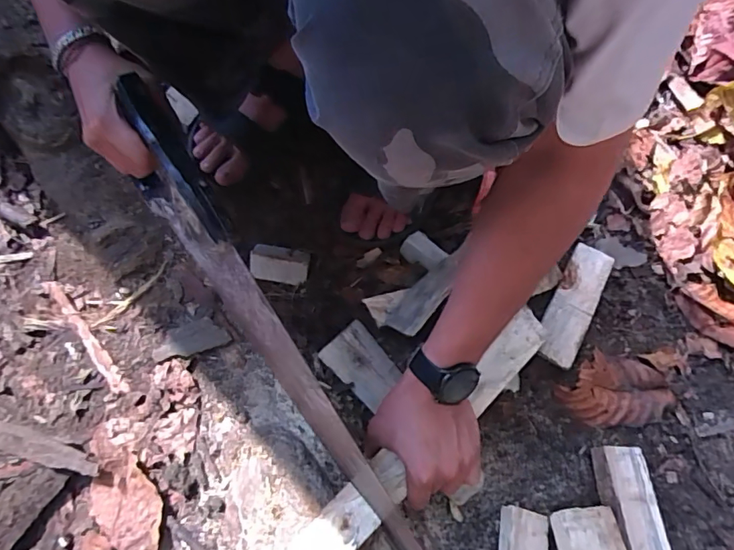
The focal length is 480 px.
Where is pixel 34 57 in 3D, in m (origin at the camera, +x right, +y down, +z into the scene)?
(-0.389, -0.254, 0.527)

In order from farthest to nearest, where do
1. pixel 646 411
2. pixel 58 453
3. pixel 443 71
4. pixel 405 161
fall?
pixel 646 411 → pixel 58 453 → pixel 405 161 → pixel 443 71

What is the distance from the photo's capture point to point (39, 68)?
53.0 cm

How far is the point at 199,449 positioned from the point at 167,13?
417mm

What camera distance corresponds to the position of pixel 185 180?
384 mm

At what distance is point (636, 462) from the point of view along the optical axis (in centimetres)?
54.2

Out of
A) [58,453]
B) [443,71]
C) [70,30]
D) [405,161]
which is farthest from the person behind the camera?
[58,453]

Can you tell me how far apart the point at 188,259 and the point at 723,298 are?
678 mm

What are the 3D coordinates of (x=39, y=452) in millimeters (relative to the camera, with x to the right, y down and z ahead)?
(-338, 181, 494)

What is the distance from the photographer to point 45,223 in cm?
55.6

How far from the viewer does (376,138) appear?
0.726 feet

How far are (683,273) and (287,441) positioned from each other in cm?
52.9

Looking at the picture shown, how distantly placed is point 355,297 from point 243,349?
14.3cm

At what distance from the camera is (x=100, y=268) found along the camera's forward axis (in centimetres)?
54.6

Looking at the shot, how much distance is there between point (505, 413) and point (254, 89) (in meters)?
0.474

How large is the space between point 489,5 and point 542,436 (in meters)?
0.489

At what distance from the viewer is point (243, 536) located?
1.497 ft

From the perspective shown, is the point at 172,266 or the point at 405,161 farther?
the point at 172,266

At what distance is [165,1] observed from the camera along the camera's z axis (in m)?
0.343

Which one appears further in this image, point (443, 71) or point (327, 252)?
point (327, 252)

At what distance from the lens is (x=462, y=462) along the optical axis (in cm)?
45.4

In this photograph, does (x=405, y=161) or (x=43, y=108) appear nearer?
(x=405, y=161)

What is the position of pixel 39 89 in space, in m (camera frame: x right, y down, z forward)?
(-0.383, -0.218, 0.531)
